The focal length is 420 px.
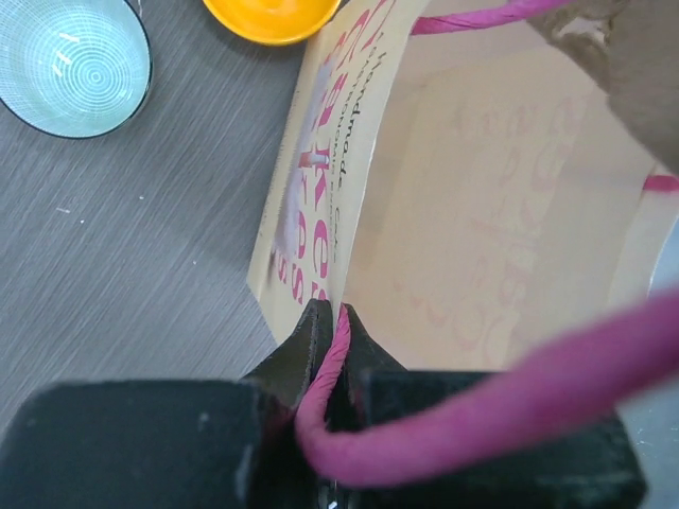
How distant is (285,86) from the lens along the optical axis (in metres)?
0.362

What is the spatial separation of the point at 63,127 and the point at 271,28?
6.80 inches

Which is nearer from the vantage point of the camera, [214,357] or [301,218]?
[301,218]

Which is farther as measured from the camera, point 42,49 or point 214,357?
point 214,357

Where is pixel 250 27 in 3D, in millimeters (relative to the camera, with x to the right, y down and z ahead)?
(-67, -172, 310)

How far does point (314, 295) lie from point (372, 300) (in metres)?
0.183

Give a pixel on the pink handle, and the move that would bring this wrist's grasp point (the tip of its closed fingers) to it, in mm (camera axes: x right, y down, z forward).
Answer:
(446,425), offset (11, -5, -118)

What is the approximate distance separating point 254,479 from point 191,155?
1.214 ft

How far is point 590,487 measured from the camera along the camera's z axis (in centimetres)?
2.9

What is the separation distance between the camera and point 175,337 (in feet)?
1.299

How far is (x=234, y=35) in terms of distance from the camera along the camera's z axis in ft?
1.147

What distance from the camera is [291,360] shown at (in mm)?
90

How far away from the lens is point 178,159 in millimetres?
364

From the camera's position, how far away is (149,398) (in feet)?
0.108

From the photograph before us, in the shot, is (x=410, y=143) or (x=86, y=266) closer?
(x=410, y=143)

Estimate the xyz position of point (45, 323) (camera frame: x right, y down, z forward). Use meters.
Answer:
(-0.271, 0.062, 0.378)

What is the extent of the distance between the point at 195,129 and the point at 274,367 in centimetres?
32.6

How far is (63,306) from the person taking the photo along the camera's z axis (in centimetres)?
37.7
